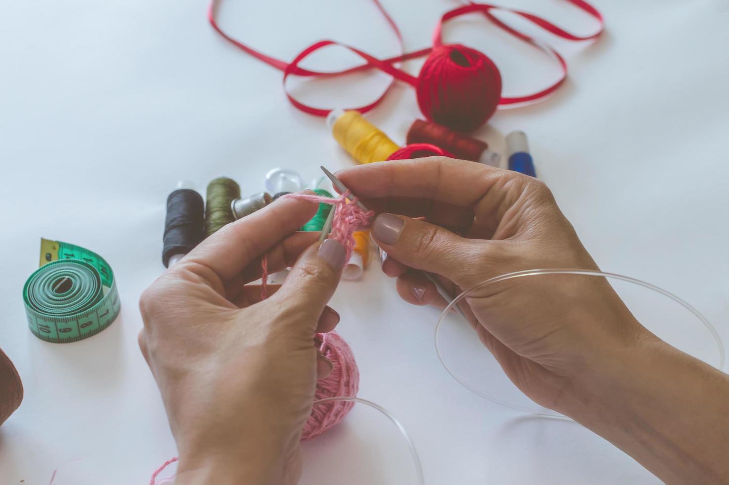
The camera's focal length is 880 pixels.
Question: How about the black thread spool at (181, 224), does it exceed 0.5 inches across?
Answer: Yes.

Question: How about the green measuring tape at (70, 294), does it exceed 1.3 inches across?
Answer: Yes.

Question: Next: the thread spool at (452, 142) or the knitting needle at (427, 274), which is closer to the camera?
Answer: The knitting needle.

